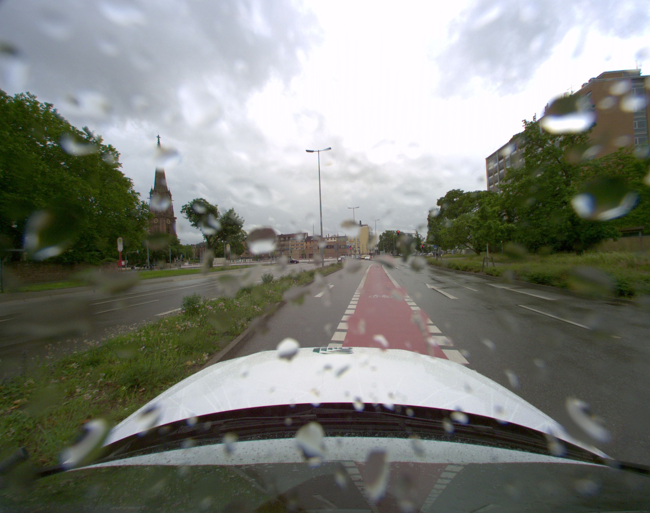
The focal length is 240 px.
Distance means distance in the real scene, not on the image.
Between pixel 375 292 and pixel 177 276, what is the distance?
23003mm

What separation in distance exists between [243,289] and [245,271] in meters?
24.5

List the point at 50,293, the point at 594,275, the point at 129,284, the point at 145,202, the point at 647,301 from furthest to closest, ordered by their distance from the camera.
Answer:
the point at 145,202 > the point at 129,284 > the point at 50,293 > the point at 594,275 > the point at 647,301

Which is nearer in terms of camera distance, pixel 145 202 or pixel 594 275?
pixel 594 275

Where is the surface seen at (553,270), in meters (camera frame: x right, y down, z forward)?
(9.94, 0.69, 10.80)

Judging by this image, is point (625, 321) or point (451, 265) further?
point (451, 265)

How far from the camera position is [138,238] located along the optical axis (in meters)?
39.2

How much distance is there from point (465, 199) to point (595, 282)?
6975 centimetres

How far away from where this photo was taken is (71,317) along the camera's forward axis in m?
7.83

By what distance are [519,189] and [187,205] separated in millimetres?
41919

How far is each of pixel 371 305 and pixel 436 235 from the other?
89.4 feet

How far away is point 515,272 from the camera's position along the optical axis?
13.2 meters

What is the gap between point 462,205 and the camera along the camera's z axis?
6825cm

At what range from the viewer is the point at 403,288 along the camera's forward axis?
11435mm

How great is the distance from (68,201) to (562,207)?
53.5 m

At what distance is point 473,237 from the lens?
18445 millimetres

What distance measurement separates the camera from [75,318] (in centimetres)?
753

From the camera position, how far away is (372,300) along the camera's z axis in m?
8.42

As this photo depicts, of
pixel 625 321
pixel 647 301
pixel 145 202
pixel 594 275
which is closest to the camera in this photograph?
pixel 625 321

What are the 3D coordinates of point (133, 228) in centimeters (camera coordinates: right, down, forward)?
(-3366, -446, 4174)

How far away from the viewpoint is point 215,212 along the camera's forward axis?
124 feet

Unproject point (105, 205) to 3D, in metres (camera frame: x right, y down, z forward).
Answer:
(-24.95, -5.43, 27.04)

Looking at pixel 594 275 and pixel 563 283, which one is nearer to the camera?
pixel 594 275
